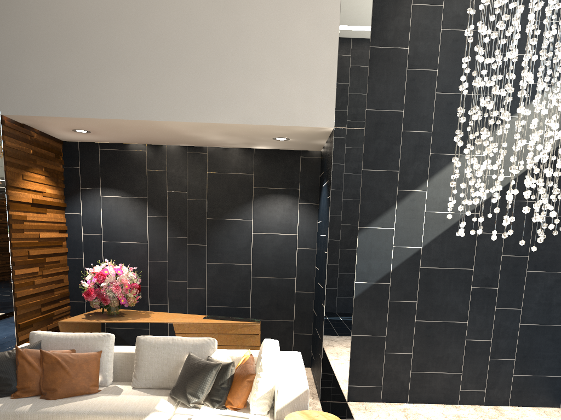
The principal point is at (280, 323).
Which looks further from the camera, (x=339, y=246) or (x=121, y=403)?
(x=339, y=246)

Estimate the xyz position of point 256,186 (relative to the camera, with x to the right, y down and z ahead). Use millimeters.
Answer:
(-306, -1717, 5929)

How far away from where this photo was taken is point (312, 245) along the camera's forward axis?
607 cm

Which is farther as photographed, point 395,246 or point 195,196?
point 195,196

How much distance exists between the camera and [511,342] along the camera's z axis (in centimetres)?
501

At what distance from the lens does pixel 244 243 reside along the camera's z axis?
6.06 m

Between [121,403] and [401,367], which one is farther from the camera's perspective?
[401,367]

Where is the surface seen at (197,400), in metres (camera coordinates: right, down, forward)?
(-0.64, 0.59, 3.63)

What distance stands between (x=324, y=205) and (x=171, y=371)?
257cm

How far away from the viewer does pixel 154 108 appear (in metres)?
4.54

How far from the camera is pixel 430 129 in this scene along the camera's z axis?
4.60m

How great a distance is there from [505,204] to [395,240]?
114cm

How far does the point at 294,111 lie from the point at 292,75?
1.06ft

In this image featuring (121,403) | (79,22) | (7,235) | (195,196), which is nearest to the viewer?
(121,403)

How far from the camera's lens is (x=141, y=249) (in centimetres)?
606

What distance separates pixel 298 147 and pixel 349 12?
5.20 ft

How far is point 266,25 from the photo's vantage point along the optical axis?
441 centimetres

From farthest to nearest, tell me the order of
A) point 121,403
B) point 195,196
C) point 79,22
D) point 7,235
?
1. point 195,196
2. point 7,235
3. point 79,22
4. point 121,403

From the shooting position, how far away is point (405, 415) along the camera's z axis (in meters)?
4.75

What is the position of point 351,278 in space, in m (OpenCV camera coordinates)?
(0.73, -0.47, 4.86)

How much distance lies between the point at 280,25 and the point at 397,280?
268 cm

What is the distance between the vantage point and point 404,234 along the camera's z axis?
4784mm

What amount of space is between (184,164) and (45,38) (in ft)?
6.22
